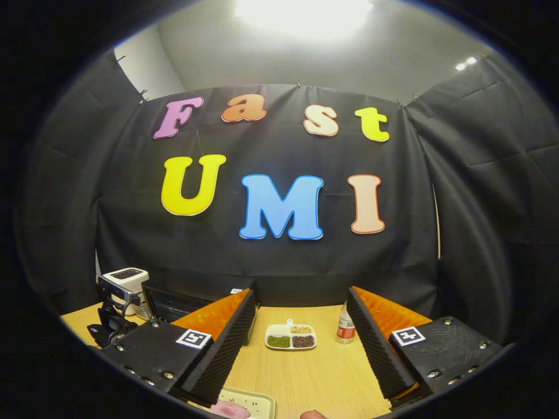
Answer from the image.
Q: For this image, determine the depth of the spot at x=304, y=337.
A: 436 mm
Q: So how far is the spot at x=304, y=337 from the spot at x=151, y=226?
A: 762 mm
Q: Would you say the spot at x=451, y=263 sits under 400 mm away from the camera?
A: No
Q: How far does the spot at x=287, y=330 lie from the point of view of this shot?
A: 482 mm
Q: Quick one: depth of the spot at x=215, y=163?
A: 726 mm
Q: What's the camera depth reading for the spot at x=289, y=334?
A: 456 mm
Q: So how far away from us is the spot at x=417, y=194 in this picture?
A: 716 mm
